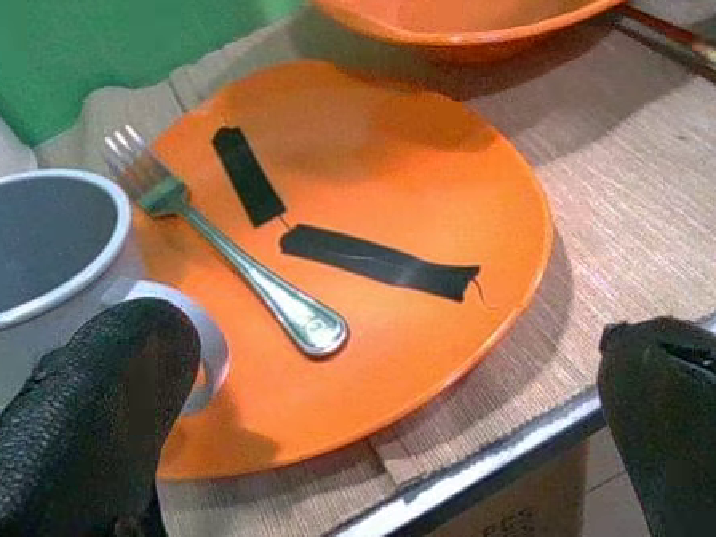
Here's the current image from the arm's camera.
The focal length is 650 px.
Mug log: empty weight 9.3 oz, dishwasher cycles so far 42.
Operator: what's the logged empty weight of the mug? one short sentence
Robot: The mug's logged empty weight is 9.3 oz.
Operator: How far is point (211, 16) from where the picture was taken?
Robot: 41.7 centimeters.
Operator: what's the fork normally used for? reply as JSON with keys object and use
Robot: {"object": "fork", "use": "picking up and eating food"}
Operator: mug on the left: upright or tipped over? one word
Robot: Upright
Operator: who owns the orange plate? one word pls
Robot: Unknown
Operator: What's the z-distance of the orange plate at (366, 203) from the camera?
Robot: 29.2 centimeters.
